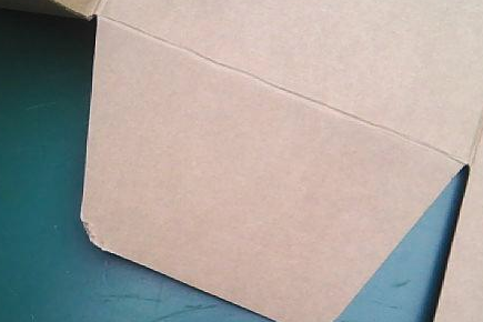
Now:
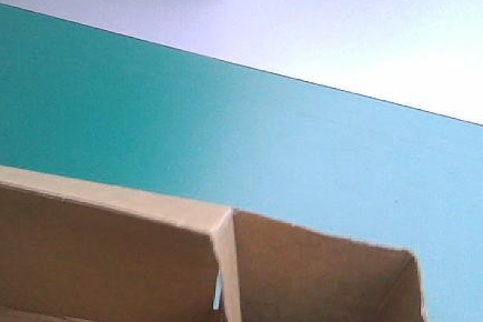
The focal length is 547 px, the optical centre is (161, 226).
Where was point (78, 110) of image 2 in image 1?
out of view
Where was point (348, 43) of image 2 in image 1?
out of view
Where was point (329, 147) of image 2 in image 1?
out of view
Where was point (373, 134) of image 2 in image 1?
out of view
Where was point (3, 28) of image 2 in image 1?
out of view
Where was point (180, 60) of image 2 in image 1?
out of view
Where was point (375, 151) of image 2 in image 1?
out of view
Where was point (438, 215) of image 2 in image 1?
out of view
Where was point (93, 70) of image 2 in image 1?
out of view
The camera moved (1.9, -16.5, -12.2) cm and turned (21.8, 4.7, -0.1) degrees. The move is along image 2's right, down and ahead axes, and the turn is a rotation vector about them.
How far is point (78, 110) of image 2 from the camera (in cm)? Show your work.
Match in image 1: out of view, so can't triangulate
Depth by eye ≈ 61.3 cm
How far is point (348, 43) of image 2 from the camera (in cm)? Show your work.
Match in image 1: out of view, so can't triangulate
Depth by eye ≈ 69.0 cm
